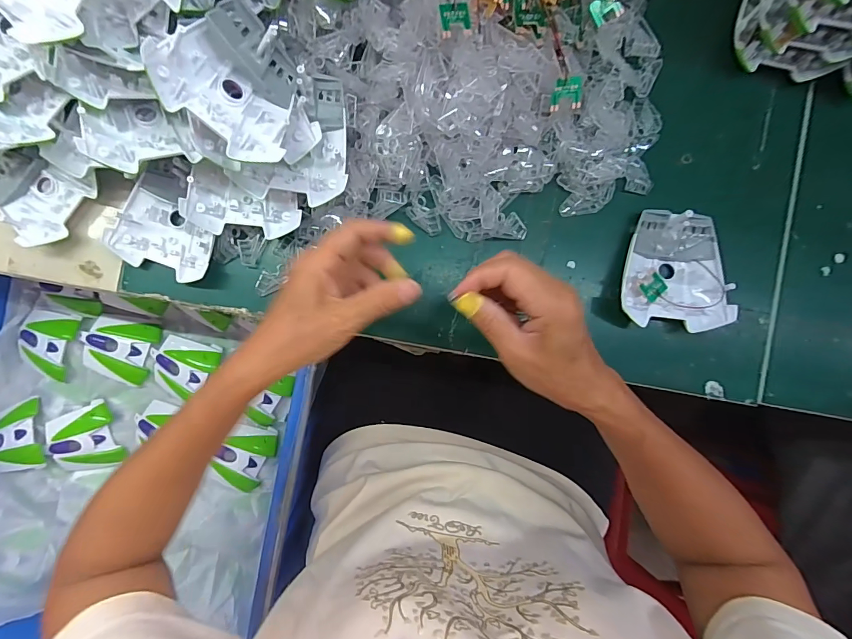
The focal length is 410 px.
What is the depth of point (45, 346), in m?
0.566
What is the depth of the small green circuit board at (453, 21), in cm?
32.4
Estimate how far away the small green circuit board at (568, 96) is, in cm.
36.0
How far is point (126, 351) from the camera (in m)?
0.571
